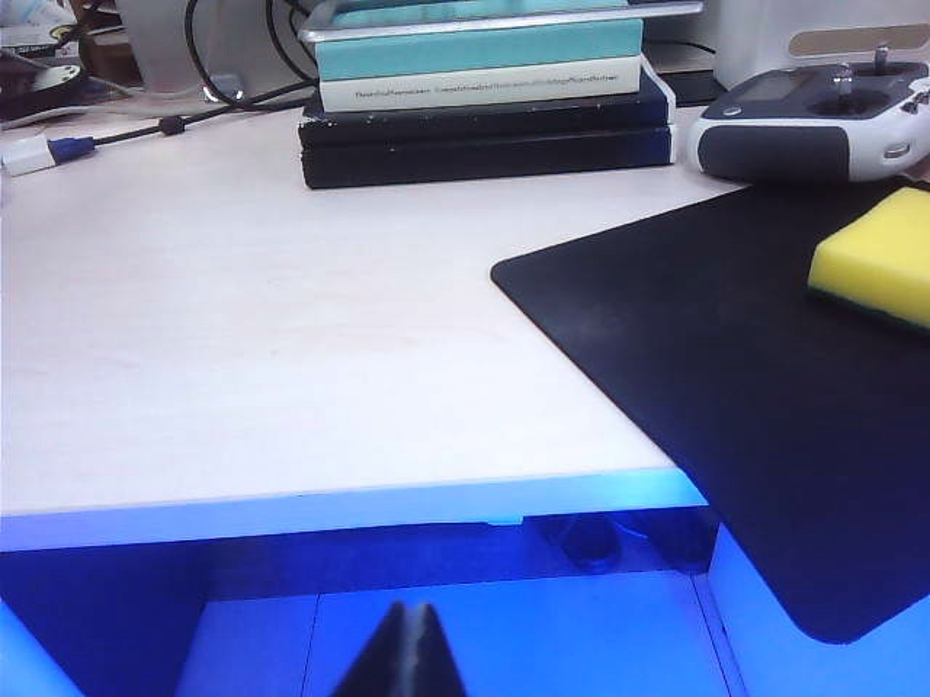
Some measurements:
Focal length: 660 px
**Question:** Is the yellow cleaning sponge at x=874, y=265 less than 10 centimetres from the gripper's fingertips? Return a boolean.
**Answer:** false

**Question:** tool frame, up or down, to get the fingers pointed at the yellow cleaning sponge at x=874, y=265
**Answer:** down

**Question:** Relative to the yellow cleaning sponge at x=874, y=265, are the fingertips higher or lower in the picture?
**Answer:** lower

